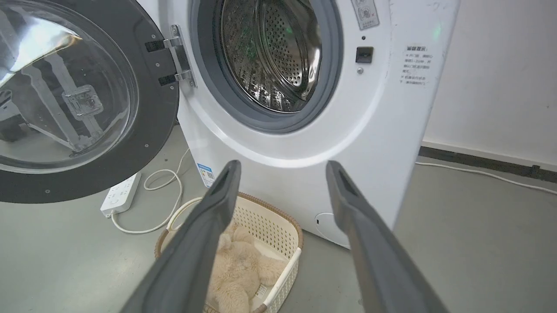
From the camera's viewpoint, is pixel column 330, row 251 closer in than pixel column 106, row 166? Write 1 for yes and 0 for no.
0
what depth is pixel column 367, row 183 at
~39.2 cm.
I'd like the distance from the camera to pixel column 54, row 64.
~35.9 cm.
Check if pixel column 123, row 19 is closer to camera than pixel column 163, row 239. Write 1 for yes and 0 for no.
1
